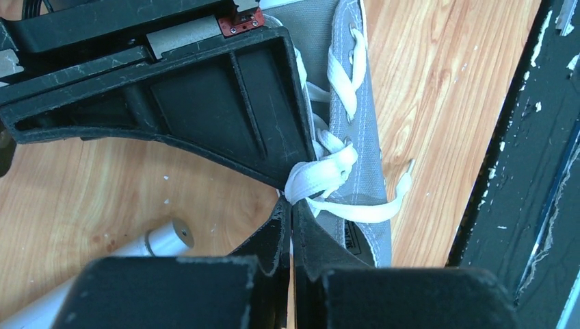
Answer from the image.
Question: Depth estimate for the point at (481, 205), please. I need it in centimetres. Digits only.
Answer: 25.1

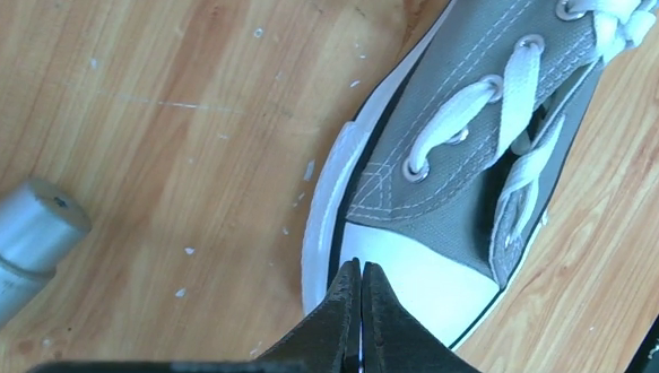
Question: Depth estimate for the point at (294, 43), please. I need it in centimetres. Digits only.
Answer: 18.7

